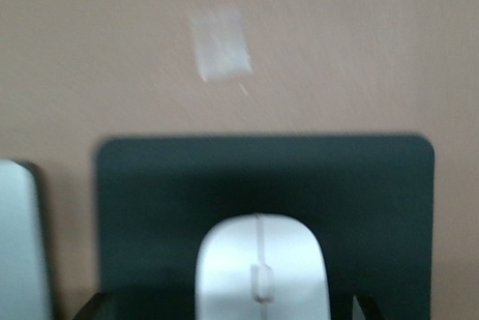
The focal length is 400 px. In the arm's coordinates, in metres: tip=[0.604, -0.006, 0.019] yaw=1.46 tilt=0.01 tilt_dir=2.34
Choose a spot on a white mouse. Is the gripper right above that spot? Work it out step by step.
White mouse: pixel (263, 319)
Spot straight below the gripper: (238, 284)
Offset right in the image ≈ 0.012 m
Offset up in the image ≈ -0.015 m
Image right, in the arm's axes = (cos(yaw), sin(yaw)) = (cos(1.46), sin(1.46)) = (0.111, 0.994)
Image up, in the arm's axes = (-sin(yaw), cos(yaw)) = (-0.994, 0.111)
Move = offset right × image right + offset up × image up = 0.012 × (0.111, 0.994) + (-0.015) × (-0.994, 0.111) = (0.016, 0.010) m
New position = tip + move = (0.604, -0.006) + (0.016, 0.010) = (0.620, 0.004) m
Length of the move = √(0.016² + 0.010²) = 0.019 m
Lined up (within 0.02 m)? 0.019 < 0.02, so yes
